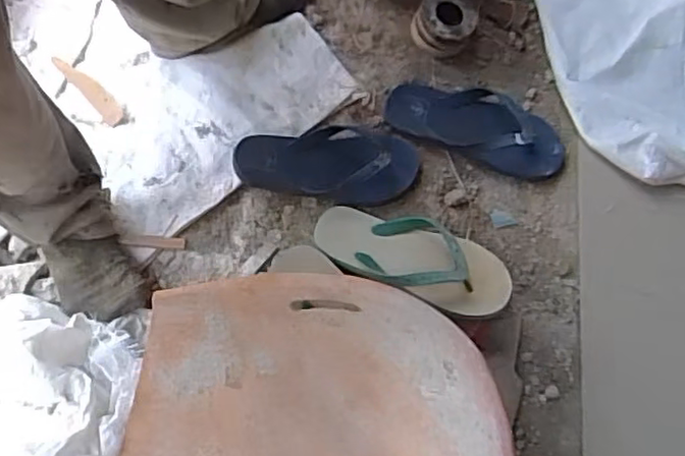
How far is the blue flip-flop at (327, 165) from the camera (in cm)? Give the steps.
Endpoints: (234, 148), (419, 177)
True size ≈ 25.8 cm
Apparent size = sqrt((419 - 234)^2 + (177 - 148)^2) = 187 px
Focal length ≈ 650 px
Distance = focal length * true size / apparent size = 650 * 25.8 / 187 = 89.7 cm
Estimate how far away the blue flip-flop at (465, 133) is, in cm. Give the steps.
Endpoints: (390, 91), (565, 161)
True size ≈ 26.8 cm
Apparent size = sqrt((565 - 390)^2 + (161 - 91)^2) = 188 px
Distance = focal length * true size / apparent size = 650 * 26.8 / 188 = 92.7 cm
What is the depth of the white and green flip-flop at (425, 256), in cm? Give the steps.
Endpoints: (320, 216), (511, 297)
True size ≈ 27.1 cm
Apparent size = sqrt((511 - 320)^2 + (297 - 216)^2) = 207 px
Distance = focal length * true size / apparent size = 650 * 27.1 / 207 = 85.1 cm
